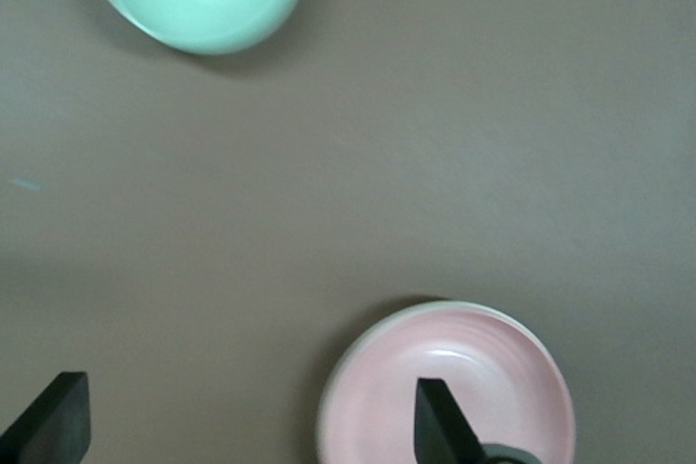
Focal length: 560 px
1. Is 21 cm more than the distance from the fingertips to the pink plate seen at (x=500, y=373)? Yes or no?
No
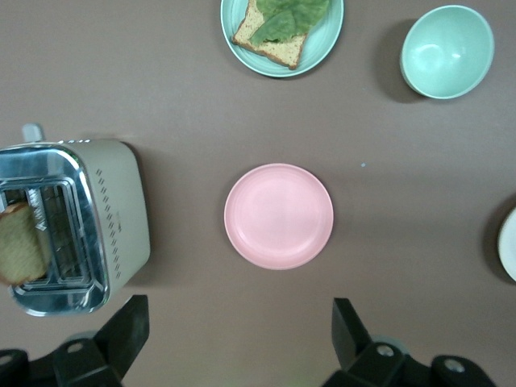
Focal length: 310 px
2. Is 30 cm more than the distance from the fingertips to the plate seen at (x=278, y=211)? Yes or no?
No
